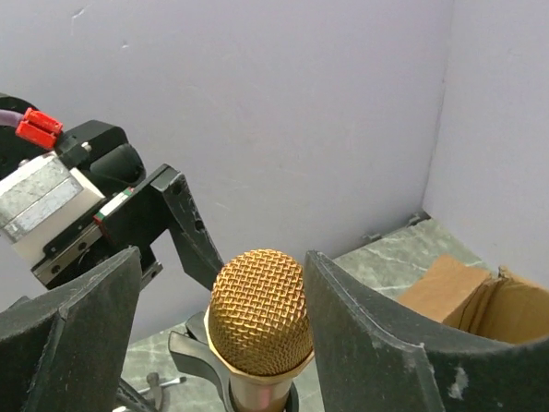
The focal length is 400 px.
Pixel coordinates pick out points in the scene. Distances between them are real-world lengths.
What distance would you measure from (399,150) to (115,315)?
615 mm

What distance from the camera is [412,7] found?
0.53 metres

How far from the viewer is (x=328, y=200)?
2.173 feet

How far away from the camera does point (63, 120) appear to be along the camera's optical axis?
419mm

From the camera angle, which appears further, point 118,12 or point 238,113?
point 238,113

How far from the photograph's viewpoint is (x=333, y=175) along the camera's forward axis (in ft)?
2.08

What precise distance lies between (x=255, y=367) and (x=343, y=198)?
0.54 m

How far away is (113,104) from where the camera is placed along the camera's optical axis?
43.3 centimetres

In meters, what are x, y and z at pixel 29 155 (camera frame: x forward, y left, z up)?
(0.244, 0.158, 0.033)

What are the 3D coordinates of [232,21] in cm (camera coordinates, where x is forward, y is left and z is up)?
(44.1, 4.8, 20.4)

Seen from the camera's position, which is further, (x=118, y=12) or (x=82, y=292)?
(x=118, y=12)

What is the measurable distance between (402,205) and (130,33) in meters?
0.55

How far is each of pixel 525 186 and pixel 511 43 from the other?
0.18 m

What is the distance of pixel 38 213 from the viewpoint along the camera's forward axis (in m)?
0.18

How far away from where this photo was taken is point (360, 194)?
68.7 cm

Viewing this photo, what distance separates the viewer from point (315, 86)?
1.747 ft

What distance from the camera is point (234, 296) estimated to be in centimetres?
15.4

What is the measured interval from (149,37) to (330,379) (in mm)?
405

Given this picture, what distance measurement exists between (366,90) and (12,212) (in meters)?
0.50

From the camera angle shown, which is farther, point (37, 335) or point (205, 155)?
point (205, 155)

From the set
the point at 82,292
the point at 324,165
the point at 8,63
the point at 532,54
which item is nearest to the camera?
the point at 82,292

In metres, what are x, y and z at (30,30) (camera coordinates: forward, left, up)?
(0.362, 0.234, 0.169)

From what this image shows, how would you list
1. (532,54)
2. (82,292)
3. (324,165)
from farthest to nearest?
(324,165) → (532,54) → (82,292)
